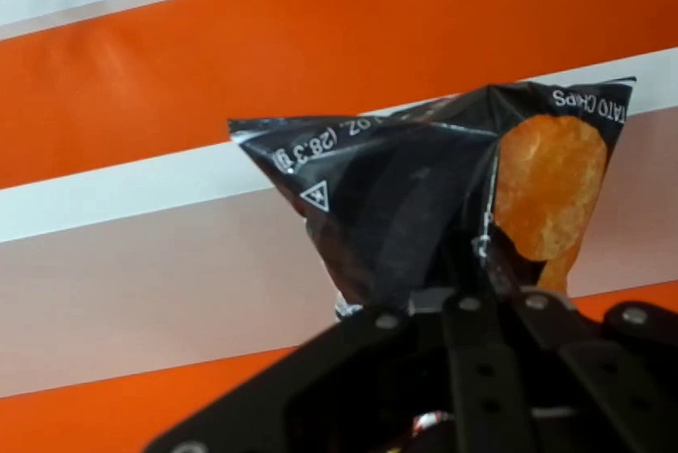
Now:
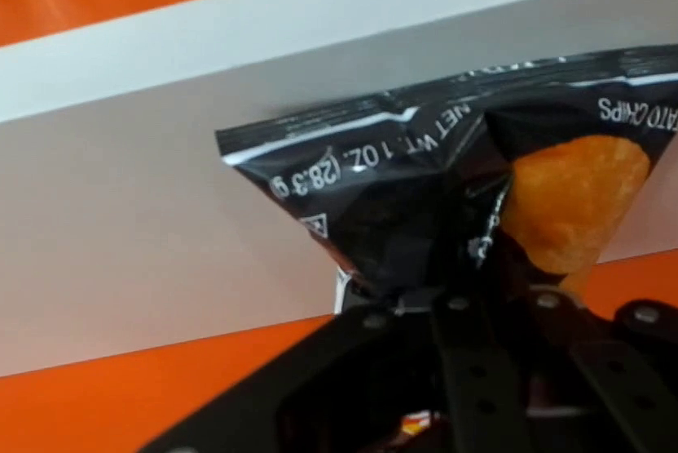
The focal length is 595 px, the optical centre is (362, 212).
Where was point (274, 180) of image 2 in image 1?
moved
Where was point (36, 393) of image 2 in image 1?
[122, 394]
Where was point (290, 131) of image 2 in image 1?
moved
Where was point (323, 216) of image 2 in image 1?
moved
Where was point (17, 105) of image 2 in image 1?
[179, 195]
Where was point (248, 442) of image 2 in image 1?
on the gripper
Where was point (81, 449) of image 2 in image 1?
hidden
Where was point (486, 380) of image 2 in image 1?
on the gripper
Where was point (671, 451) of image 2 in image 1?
on the gripper
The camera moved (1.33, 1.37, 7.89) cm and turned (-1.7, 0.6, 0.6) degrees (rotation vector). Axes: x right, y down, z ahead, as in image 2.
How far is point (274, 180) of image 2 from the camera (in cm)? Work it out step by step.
Same point in image 1: it moved, so can't triangulate
Depth ≈ 14.1 cm
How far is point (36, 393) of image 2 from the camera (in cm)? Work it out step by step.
Same point in image 1: (122, 394)
Lens distortion: small
Without the rotation = (122, 394) rotated by (1.7, -0.6, -0.6) degrees = (119, 378)
Parallax in x = 119 - 36 = 83 px
Pixels from centre = 119 - 362 = -243 px
Depth = (focal length × move right - pixels from centre × move ahead) / parallax = (595 × 1.33 - (-243) × 7.89) / 83 = (791.35 - (-1917.27)) / 83 = 2708.62 / 83 = 32.6 cm
